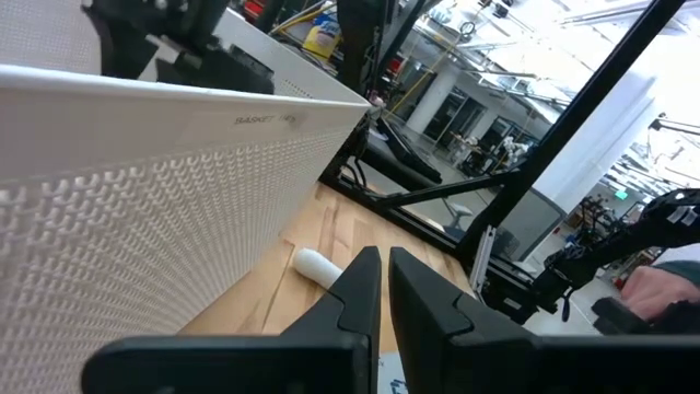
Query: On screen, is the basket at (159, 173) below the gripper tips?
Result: No.
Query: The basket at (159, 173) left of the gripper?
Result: yes
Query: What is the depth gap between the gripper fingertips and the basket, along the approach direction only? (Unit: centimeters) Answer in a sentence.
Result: It's 1.1 centimeters.
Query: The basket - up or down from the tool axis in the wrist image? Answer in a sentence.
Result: Camera frame says up.
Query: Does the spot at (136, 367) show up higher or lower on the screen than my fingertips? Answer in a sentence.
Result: The spot at (136, 367) is lower in the photo.
